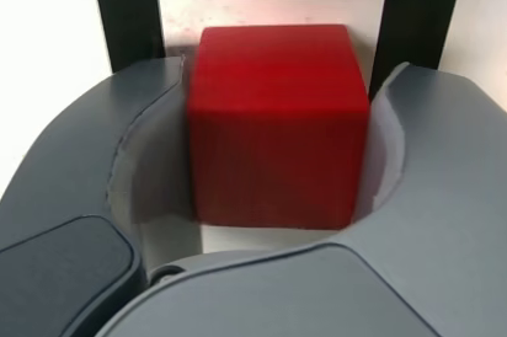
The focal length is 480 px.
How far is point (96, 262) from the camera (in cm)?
6.8
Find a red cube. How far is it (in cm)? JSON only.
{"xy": [278, 106], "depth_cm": 10.4}
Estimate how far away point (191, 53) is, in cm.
14.5
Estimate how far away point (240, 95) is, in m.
0.108
